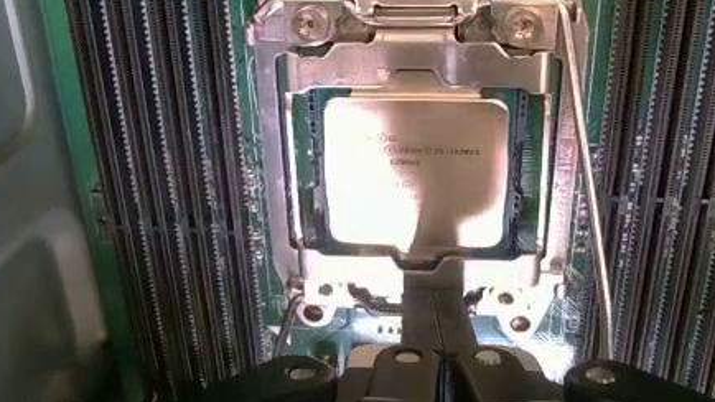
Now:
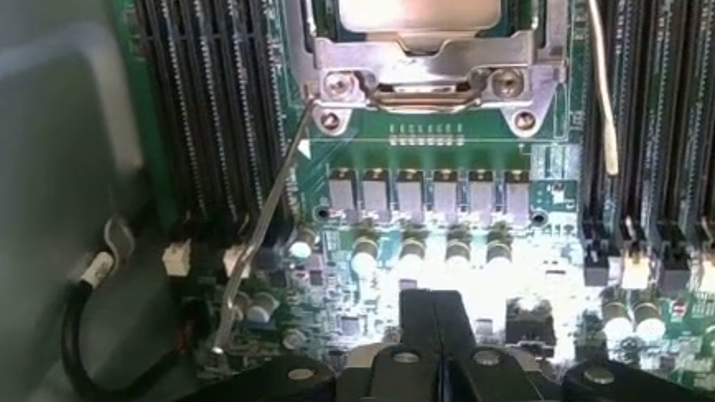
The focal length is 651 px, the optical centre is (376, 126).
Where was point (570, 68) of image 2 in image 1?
[570, 277]
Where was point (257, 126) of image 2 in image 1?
[234, 313]
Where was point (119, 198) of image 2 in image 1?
[79, 383]
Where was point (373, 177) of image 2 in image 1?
hidden
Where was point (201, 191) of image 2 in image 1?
[171, 372]
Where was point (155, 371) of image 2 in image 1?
out of view
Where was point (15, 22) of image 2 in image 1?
out of view
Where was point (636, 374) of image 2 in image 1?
on the gripper
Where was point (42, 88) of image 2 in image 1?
out of view
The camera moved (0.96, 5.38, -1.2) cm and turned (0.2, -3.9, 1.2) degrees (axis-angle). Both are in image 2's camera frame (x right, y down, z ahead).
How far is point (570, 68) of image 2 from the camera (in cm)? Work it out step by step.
Same point in image 1: (570, 277)
Lens distortion: small
Without the rotation = (570, 277) rotated by (-0.2, 3.9, -1.2) degrees = (623, 278)
Disparity in y = 278 − 68 = 210 px
Pixels from centre = 278 − 126 = 152 px
Depth = (focal length × move down − pixels from centre × move ahead) ÷ disparity = (651 × 5.38 − 152 × (-1.2)) ÷ 210 = (3502.38 − (-182.4)) ÷ 210 = 3684.78 ÷ 210 = 17.5 cm
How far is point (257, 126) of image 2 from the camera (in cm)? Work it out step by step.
Same point in image 1: (234, 313)
Lens distortion: small
Without the rotation = (234, 313) rotated by (-0.2, 3.9, -1.2) degrees = (284, 316)
Disparity in y = 316 − 126 = 190 px
Pixels from centre = 316 − 126 = 190 px
Depth = (focal length × move down − pixels from centre × move ahead) ÷ disparity = (651 × 5.38 − 190 × (-1.2)) ÷ 190 = (3502.38 − (-228)) ÷ 190 = 3730.38 ÷ 190 = 19.6 cm
